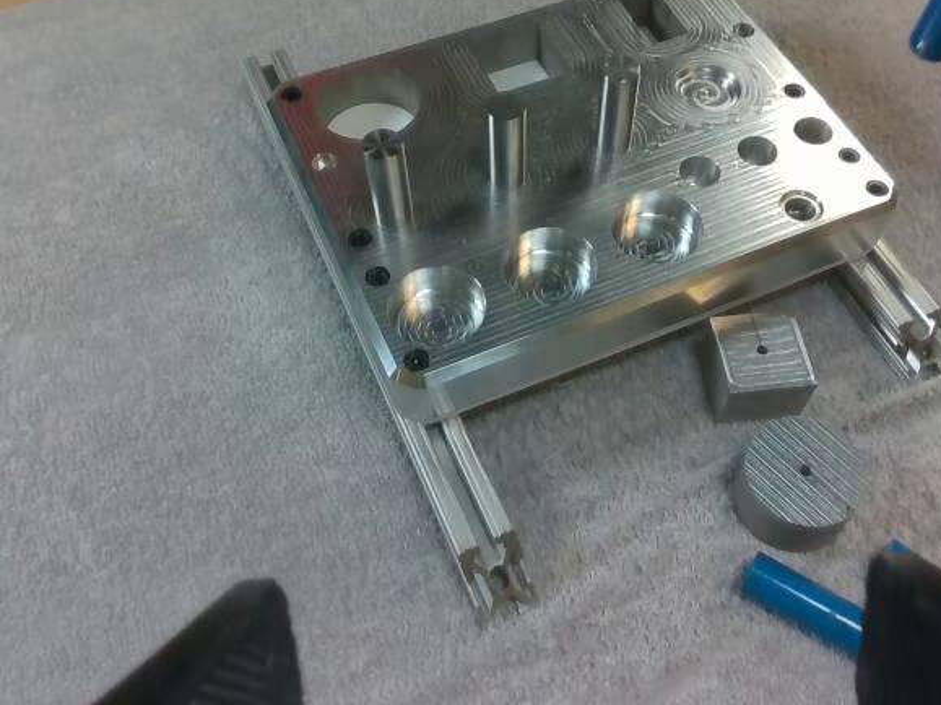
* **width across the round ribbed metal disc at (800, 481):** 2 in
